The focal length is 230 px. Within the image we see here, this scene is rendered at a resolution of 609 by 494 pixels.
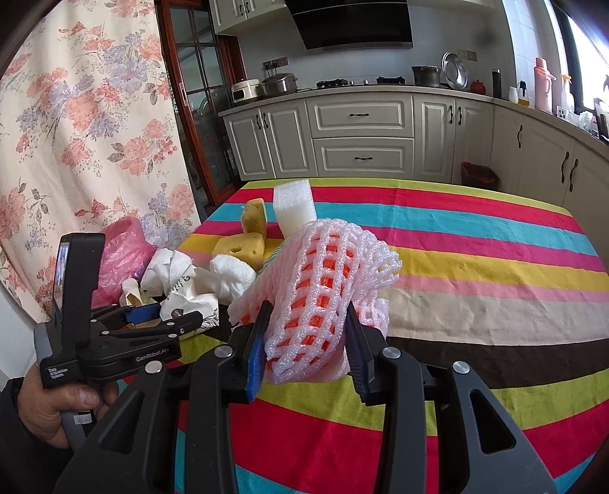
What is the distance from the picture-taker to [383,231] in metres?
0.321

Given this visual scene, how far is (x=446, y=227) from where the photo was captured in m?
0.302

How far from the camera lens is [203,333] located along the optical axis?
23.9 cm

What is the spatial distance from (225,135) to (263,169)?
61.5cm

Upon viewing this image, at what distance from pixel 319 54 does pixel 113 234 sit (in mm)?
2127

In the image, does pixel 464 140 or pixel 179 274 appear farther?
pixel 464 140

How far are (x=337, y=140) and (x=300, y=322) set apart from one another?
5.608ft

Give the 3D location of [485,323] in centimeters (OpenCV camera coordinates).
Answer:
(18.3, 7.4, 17.9)

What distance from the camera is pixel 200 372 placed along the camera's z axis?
6.4cm

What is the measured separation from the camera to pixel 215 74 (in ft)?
5.561

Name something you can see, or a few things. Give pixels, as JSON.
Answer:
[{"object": "pink foam fruit net", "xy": [320, 289]}]

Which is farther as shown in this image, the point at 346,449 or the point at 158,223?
the point at 158,223

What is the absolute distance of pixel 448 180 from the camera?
1.435 meters

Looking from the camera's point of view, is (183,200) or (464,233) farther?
(183,200)

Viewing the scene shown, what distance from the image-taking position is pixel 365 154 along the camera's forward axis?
1.566m

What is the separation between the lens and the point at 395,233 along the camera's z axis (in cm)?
31.1

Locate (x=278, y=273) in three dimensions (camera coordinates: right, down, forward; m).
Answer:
(-0.014, 0.012, 0.122)

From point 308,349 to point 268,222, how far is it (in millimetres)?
323
